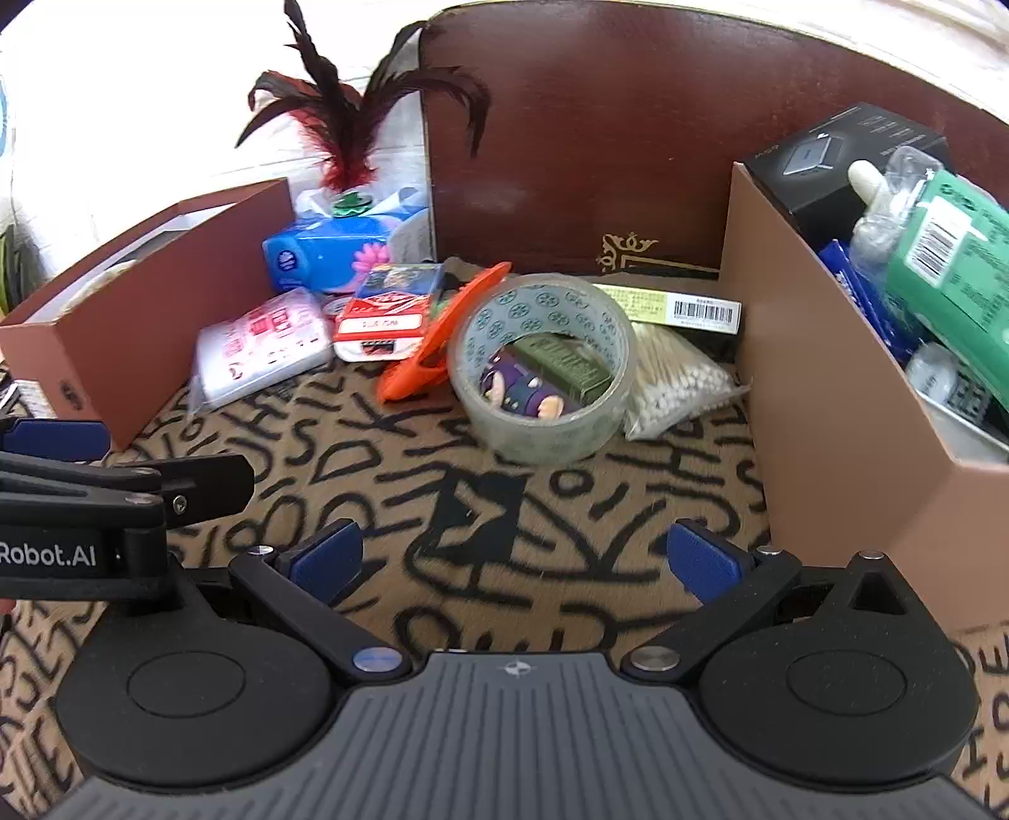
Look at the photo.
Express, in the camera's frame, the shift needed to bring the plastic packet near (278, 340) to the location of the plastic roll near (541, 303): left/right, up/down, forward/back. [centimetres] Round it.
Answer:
17 cm right, 1 cm up and 3 cm back
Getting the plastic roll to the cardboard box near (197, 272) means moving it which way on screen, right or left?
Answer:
left
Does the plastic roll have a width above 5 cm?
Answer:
yes
